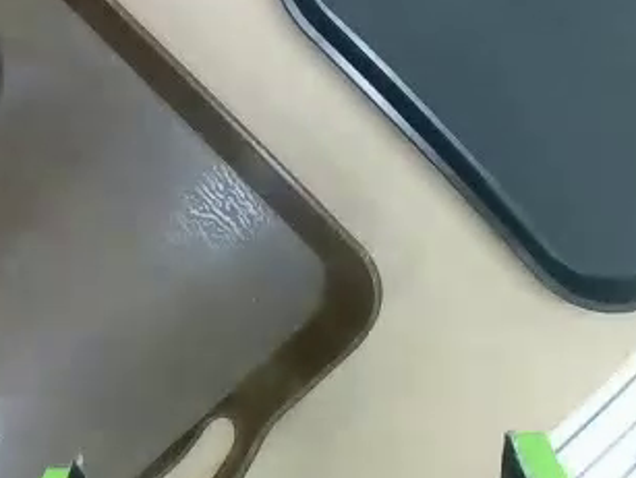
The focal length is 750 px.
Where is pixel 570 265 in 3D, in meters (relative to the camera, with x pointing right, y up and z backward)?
(0.121, -0.013, -0.346)

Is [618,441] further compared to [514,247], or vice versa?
[618,441]

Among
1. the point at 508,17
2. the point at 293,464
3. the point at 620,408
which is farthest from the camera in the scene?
the point at 620,408

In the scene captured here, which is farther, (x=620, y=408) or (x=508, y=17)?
(x=620, y=408)

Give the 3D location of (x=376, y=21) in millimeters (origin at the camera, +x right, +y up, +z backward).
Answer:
(27, 98, -329)

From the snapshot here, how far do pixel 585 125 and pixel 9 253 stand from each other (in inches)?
11.05

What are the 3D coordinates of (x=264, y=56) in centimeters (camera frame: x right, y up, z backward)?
(-2.3, 8.2, -33.1)

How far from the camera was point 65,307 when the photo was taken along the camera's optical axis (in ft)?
1.126

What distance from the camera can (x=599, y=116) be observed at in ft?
1.105

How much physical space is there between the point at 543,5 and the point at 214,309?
21.0 cm

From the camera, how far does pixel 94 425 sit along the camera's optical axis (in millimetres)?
352

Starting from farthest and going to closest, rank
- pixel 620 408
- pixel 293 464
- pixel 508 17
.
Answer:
pixel 620 408
pixel 293 464
pixel 508 17

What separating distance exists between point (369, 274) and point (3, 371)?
0.187 metres

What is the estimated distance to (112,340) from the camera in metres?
0.346

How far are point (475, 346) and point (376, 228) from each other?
7.5 centimetres

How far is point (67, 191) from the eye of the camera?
1.100ft

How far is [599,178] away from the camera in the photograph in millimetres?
341

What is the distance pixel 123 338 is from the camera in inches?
13.60

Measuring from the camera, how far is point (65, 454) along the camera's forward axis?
35.4 centimetres

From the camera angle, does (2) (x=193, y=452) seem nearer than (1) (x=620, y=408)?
Yes

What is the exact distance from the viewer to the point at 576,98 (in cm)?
33.6

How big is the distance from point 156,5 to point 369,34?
98mm

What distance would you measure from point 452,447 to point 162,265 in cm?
16.7
